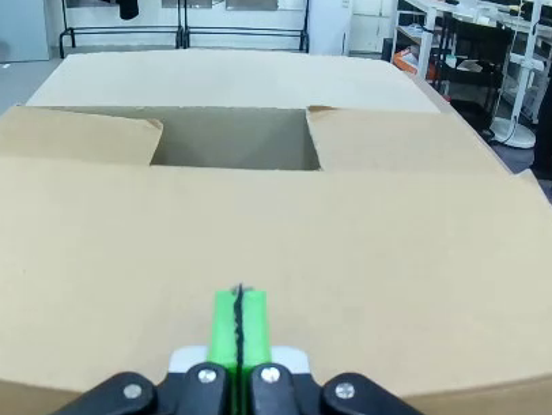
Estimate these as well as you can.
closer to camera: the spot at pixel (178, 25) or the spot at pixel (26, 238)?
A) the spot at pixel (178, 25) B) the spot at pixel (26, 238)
B)
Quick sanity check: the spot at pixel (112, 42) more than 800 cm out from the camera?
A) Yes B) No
B)
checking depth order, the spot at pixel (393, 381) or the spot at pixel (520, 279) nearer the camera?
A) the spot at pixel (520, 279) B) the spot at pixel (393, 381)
B)
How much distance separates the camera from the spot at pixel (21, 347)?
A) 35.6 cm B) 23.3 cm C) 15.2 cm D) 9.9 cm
C)
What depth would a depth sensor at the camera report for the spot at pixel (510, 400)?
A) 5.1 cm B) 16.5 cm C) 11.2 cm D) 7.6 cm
B)
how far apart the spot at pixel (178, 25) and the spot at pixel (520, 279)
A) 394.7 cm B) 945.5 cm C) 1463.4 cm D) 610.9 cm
A)
